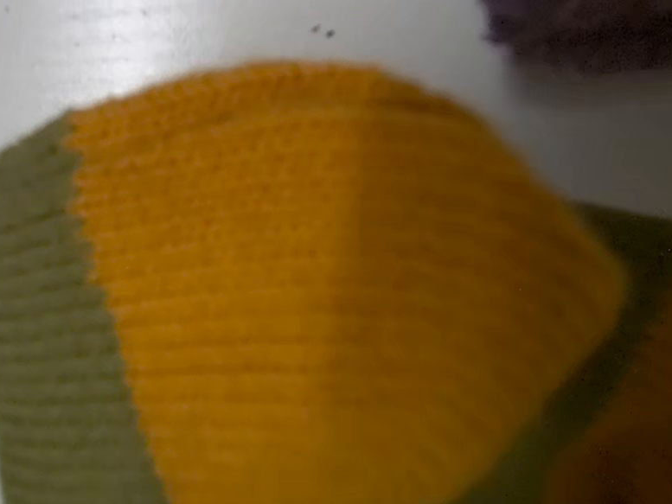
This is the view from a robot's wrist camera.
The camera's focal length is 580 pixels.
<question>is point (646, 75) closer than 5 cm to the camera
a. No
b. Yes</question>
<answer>a</answer>
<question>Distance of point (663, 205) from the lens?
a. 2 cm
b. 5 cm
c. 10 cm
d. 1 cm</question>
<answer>c</answer>
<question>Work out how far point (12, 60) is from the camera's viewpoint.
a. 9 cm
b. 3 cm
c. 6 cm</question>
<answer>a</answer>
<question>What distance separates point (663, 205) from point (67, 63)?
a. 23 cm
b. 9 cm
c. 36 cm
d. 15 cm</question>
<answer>b</answer>
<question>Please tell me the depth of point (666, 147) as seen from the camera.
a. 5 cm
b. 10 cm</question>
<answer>b</answer>
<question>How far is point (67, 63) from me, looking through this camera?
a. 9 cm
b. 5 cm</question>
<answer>a</answer>
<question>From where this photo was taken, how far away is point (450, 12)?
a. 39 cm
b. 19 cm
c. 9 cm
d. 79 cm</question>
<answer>c</answer>
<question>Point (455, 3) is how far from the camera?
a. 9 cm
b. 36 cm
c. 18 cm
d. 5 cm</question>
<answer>a</answer>
